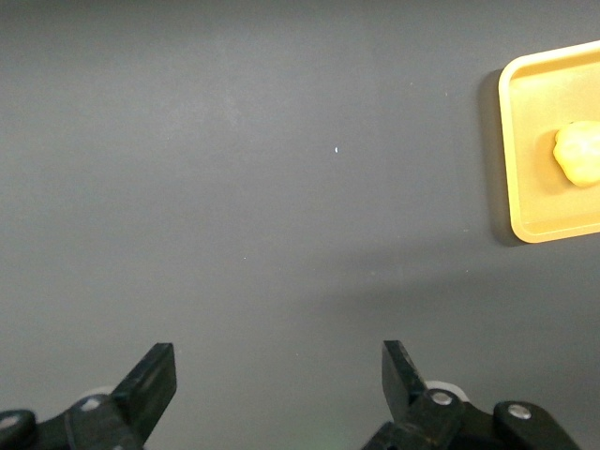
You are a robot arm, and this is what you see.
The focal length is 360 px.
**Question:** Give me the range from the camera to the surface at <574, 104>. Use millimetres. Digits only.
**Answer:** 522

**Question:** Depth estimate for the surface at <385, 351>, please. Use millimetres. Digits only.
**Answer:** 144

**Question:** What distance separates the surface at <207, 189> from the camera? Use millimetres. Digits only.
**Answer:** 557

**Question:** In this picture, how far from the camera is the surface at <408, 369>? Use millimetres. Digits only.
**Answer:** 124

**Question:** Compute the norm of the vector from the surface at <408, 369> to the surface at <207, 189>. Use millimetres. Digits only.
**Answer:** 482

